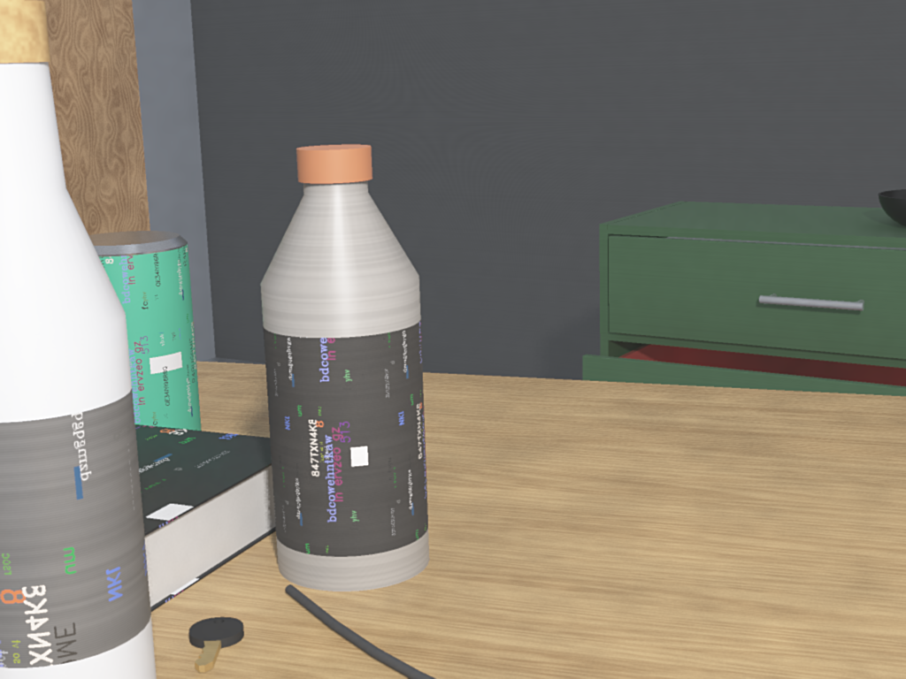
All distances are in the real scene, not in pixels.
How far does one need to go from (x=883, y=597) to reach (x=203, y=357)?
459.9cm

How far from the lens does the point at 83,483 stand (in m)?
0.38

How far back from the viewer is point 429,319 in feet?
14.68

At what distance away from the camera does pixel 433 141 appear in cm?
432.9

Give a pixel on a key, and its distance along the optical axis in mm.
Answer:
[214,638], 488 mm

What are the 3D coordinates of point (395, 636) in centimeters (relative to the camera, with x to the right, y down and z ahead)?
(-2.1, 11.1, 49.4)

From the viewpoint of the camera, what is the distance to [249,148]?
15.567ft

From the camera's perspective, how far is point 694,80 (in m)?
3.82

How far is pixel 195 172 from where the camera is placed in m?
4.85

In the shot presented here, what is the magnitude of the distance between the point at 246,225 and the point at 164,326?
4197 millimetres

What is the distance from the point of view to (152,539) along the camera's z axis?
1.718 ft

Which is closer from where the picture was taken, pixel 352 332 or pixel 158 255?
pixel 352 332

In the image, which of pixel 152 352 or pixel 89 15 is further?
pixel 89 15

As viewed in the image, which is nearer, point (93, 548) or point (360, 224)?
point (93, 548)

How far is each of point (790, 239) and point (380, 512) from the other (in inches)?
56.49

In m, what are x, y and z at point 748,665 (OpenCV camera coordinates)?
(0.104, 0.114, 0.462)

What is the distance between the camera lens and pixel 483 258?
4315 millimetres

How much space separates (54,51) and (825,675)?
0.54 m
